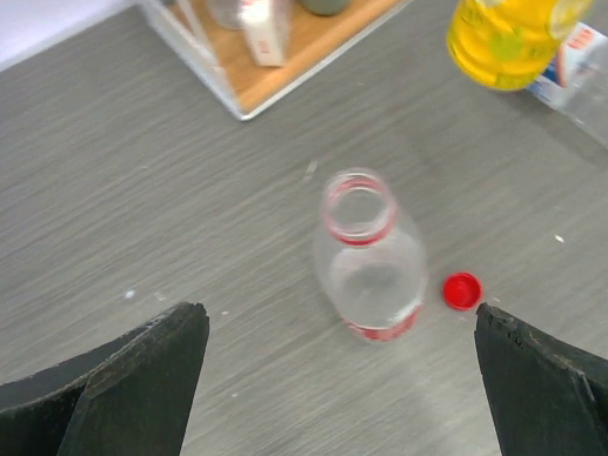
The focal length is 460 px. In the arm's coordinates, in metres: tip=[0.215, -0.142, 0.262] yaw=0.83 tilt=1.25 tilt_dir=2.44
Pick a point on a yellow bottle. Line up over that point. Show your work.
Yellow bottle: at (512, 20)
Where the gripper would land: (380, 388)
Error right in the picture ≈ 0.089 m
Error up in the picture ≈ 0.180 m
Picture right, in the arm's axes = (cos(yaw), sin(yaw)) = (cos(0.83), sin(0.83)) = (0.675, 0.738)
Picture up, in the arm's axes = (-sin(yaw), cos(yaw)) = (-0.738, 0.675)
Move = error right × picture right + error up × picture up = 0.089 × (0.675, 0.738) + 0.180 × (-0.738, 0.675) = (-0.073, 0.187) m
Target = tip + move = (0.215, -0.142) + (-0.073, 0.187) = (0.142, 0.045) m
Length of the move = √((-0.073)² + 0.187²) = 0.201 m
Lined up before moving (within 0.02 m)? 0.201 ≥ 0.02, so no
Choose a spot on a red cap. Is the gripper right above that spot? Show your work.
Red cap: at (462, 290)
Where the gripper would land: (380, 388)
Error right in the picture ≈ 0.073 m
Error up in the picture ≈ 0.079 m
Picture right, in the arm's axes = (cos(yaw), sin(yaw)) = (cos(0.83), sin(0.83)) = (0.675, 0.738)
Picture up, in the arm's axes = (-sin(yaw), cos(yaw)) = (-0.738, 0.675)
Move = error right × picture right + error up × picture up = 0.073 × (0.675, 0.738) + 0.079 × (-0.738, 0.675) = (-0.009, 0.107) m
Target = tip + move = (0.215, -0.142) + (-0.009, 0.107) = (0.206, -0.035) m
Length of the move = √((-0.009)² + 0.107²) = 0.107 m
Lined up (within 0.02 m)? 0.107 ≥ 0.02, so no
